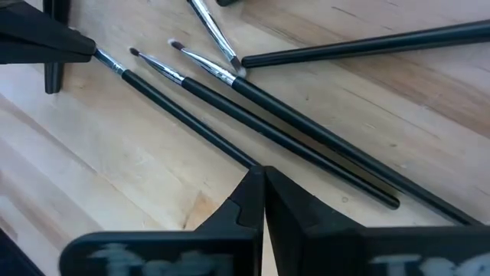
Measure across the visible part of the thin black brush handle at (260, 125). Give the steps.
True size ≈ 10.4 cm
Endpoints: (183, 80), (398, 206)
Apparent size = √((398 − 183)² + (206 − 80)²) = 249 px
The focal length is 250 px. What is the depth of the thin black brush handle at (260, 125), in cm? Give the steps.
Depth = focal length × true size / apparent size = 250 × 10.4 / 249 = 10.4 cm
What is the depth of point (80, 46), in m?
0.130
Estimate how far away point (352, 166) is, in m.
0.097
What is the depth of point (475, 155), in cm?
7.9
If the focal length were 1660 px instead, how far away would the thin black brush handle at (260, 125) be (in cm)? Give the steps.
Depth = focal length × true size / apparent size = 1660 × 10.4 / 249 = 69.3 cm
